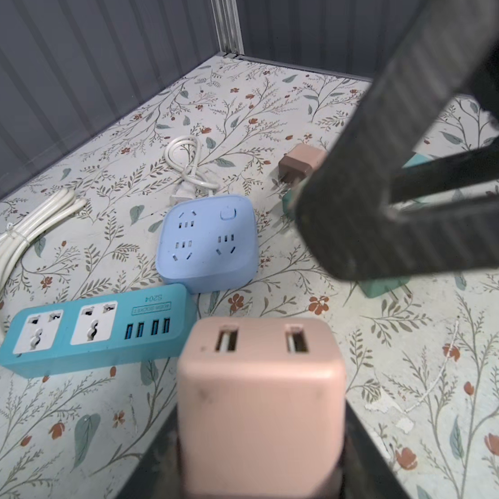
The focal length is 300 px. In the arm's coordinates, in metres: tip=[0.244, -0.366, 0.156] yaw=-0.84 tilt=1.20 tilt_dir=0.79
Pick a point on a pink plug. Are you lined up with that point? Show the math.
Pink plug: at (262, 391)
Spot straight below the gripper: (257, 416)
Error right in the image ~ 0.006 m
Error up in the image ~ -0.003 m
Image right, in the arm's axes = (cos(yaw), sin(yaw)) = (cos(-0.84), sin(-0.84)) = (0.667, -0.745)
Image up, in the arm's axes = (-sin(yaw), cos(yaw)) = (0.745, 0.667)
Move = error right * image right + error up * image up = 0.006 * (0.667, -0.745) + (-0.003) * (0.745, 0.667) = (0.002, -0.006) m
New position = tip + move = (0.244, -0.366) + (0.002, -0.006) = (0.246, -0.372) m
Distance to move = sqrt(0.002**2 + (-0.006)**2) = 0.006 m
Lined up (within 0.02 m)? 0.006 < 0.02, so yes
